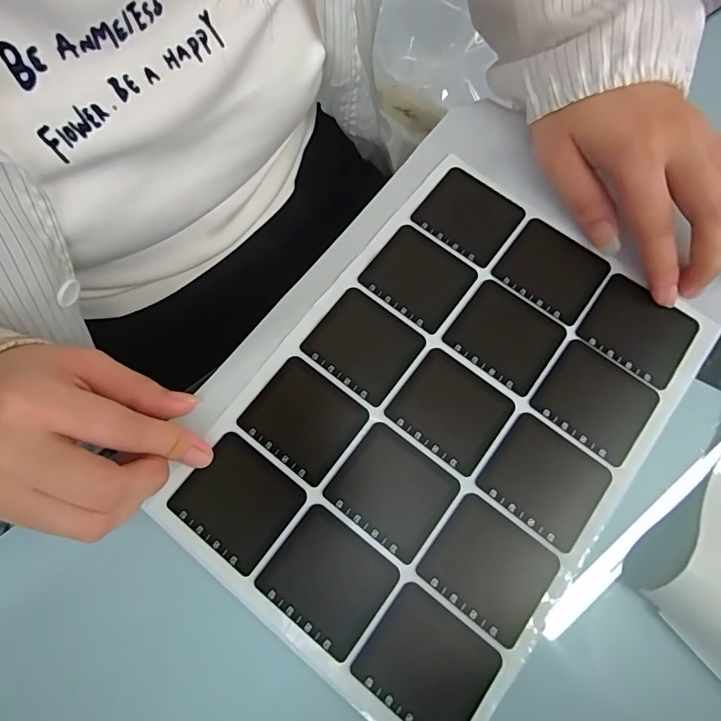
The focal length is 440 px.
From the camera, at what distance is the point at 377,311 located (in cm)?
25.4

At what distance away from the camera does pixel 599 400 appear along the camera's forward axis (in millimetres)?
242

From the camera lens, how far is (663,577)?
8.45 inches

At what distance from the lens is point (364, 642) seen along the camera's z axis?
209mm

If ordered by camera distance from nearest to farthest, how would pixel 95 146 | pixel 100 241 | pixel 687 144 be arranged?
pixel 95 146 → pixel 687 144 → pixel 100 241

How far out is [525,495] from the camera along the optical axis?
0.749ft

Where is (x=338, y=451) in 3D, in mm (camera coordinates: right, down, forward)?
(-12, 49, 233)

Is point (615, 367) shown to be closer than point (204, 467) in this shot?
No

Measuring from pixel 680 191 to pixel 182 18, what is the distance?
0.259 m

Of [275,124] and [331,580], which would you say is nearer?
[331,580]

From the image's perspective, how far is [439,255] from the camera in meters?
0.266

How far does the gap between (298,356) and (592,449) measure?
16.5 centimetres

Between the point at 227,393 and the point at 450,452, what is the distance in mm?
124

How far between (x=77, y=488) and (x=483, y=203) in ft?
0.867

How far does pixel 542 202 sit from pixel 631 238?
0.054 meters

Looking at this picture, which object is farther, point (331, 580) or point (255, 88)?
point (255, 88)

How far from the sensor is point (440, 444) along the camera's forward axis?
234mm

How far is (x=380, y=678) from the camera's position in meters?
0.204

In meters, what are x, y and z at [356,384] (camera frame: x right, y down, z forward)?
(-0.003, 0.014, 0.241)

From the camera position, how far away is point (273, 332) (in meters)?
0.248

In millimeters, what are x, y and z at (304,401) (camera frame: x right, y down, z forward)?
(-31, 23, 238)

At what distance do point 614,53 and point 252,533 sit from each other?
307 mm

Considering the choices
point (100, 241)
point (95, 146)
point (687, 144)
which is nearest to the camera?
point (95, 146)
